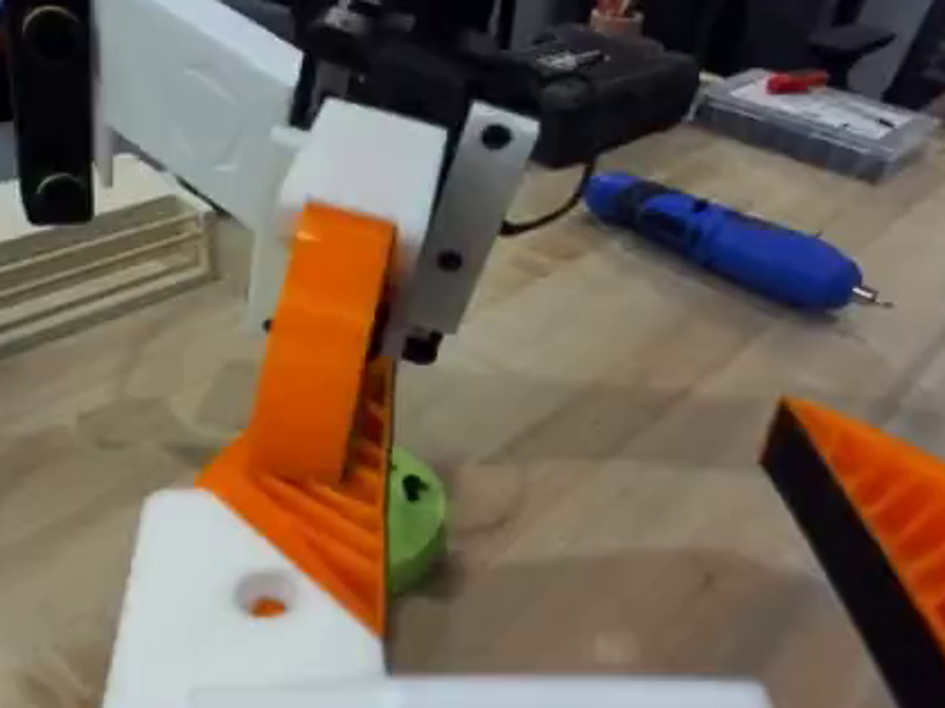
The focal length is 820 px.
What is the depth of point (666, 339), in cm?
52.5
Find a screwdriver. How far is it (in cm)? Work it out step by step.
Pixel: (776, 260)
Edges: (585, 198), (878, 296)
Size in pixels = √((878 - 585)² + (296 - 198)²) = 309 px
Real size ≈ 21.6 cm
Depth = focal length · real size / size in pixels = 820 · 21.6 / 309 = 57.3 cm
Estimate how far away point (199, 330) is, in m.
0.51
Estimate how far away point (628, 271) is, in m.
0.59
